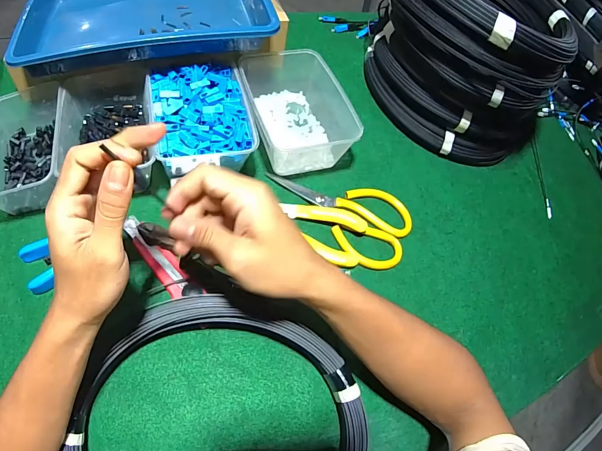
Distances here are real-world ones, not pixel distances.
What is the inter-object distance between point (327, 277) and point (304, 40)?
0.483m

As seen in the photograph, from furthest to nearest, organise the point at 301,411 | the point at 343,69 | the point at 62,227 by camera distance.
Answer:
the point at 343,69
the point at 301,411
the point at 62,227

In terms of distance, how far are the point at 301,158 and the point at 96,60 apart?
11.69 inches

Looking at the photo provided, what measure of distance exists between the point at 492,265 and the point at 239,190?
14.65 inches

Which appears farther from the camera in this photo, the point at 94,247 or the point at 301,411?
the point at 301,411

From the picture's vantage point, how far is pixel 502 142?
513 millimetres

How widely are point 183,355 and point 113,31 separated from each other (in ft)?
1.399

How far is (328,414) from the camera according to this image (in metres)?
0.342

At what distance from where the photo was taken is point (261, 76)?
538 mm

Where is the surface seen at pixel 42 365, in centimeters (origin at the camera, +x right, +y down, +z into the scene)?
(-17.6, 10.9, 21.1)

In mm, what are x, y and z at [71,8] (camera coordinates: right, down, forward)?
(-345, -349, 441)

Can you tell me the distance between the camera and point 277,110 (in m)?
0.514

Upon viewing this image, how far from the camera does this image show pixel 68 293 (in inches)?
8.20

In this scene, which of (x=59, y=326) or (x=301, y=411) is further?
(x=301, y=411)

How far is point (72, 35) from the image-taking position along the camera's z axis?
0.399 m

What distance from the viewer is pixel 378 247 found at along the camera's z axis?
44.2 cm

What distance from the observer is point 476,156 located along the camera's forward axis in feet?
1.715

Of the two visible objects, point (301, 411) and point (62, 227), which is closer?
point (62, 227)

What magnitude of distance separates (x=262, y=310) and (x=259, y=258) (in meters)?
0.101

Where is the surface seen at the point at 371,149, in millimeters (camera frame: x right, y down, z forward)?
(102, -103, 518)

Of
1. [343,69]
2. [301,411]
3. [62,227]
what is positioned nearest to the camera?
[62,227]

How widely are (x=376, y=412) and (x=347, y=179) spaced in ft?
0.926

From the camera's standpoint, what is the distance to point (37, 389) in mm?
208
